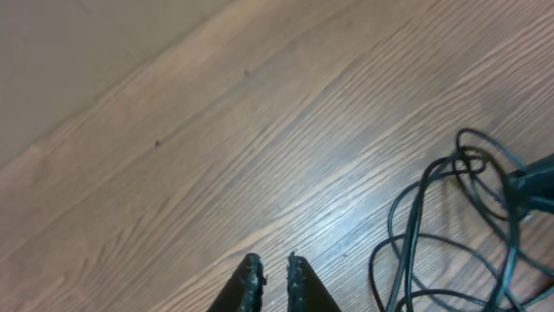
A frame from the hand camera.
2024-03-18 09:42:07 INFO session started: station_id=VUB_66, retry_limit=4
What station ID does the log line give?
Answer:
VUB_66
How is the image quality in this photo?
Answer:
Low resolution and slightly blurry
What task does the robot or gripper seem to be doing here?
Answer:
It seems to be approaching or handling a tangled black cable on a wooden surface.
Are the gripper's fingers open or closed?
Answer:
Slightly open, with a narrow gap
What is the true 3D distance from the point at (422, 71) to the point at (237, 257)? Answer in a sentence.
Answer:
distance from the point at (422, 71) to the point at (237, 257) is roughly 36.2 cm
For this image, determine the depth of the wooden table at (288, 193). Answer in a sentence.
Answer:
The range from the camera to the wooden table at (288, 193) is 42.3 cm.
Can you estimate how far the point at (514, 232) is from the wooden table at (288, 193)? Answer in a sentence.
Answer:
The real-world distance between the wooden table at (288, 193) and the point at (514, 232) is approximately 26.4 cm.
